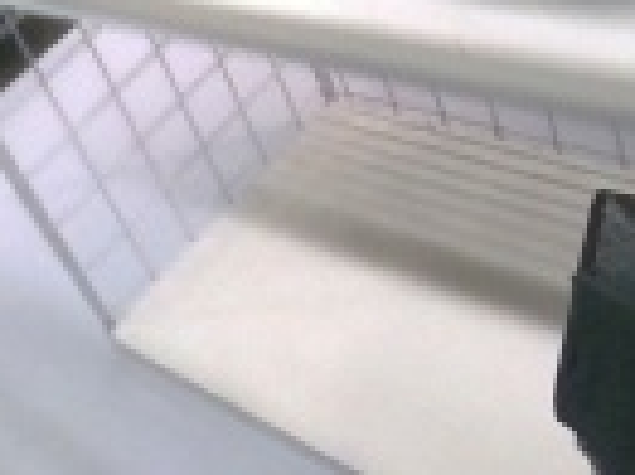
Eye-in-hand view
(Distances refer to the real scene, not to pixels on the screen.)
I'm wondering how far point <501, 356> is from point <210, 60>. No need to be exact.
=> About 259 mm.
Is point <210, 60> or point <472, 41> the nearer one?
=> Point <472, 41>.
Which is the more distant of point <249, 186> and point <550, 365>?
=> Point <249, 186>.
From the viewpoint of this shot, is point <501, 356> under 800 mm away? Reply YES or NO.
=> YES.
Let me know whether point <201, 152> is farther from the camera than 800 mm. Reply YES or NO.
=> NO.
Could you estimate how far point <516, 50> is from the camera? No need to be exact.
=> About 176 mm.
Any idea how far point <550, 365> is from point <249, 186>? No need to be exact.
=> About 158 mm.
